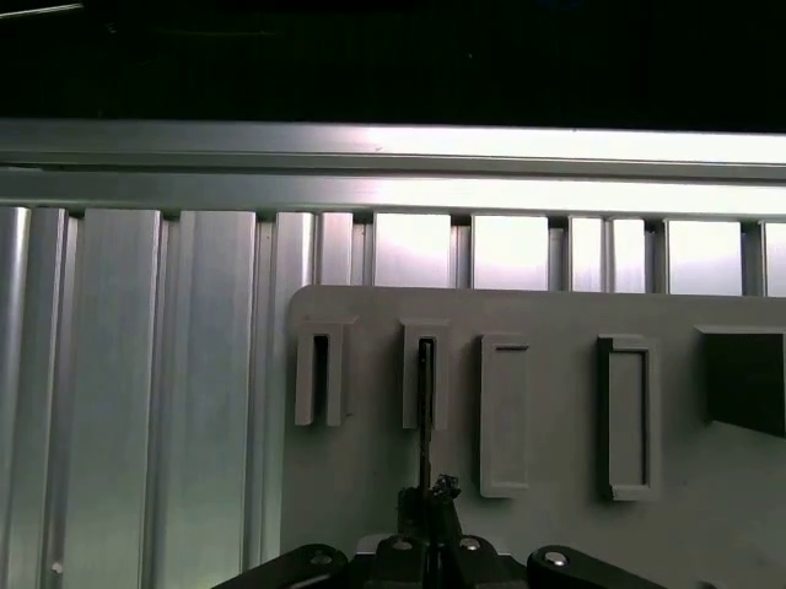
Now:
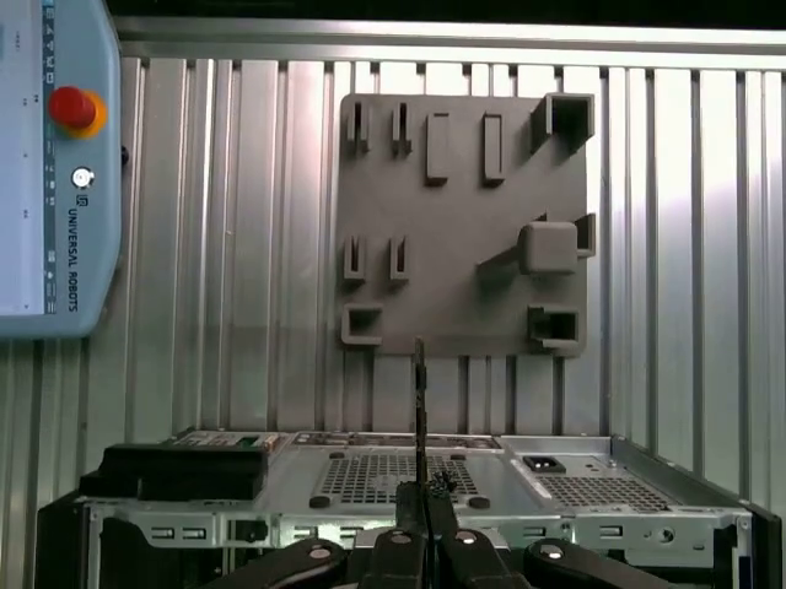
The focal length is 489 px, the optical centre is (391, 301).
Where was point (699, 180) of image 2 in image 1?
out of view
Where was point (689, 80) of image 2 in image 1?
out of view
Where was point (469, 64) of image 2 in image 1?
[563, 216]
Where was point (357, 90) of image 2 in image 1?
[326, 274]
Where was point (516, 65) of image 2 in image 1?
[661, 219]
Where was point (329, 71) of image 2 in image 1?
[267, 226]
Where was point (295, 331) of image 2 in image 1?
out of view
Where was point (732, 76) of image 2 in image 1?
out of view
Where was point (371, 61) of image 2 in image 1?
[356, 211]
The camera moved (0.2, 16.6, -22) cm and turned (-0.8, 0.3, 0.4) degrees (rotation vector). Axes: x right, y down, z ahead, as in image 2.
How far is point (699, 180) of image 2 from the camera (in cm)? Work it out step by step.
Match in image 1: out of view, so can't triangulate
Depth by eye ≈ 41.4 cm
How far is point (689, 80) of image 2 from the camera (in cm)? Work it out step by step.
Match in image 1: out of view, so can't triangulate
Depth by eye ≈ 41.8 cm
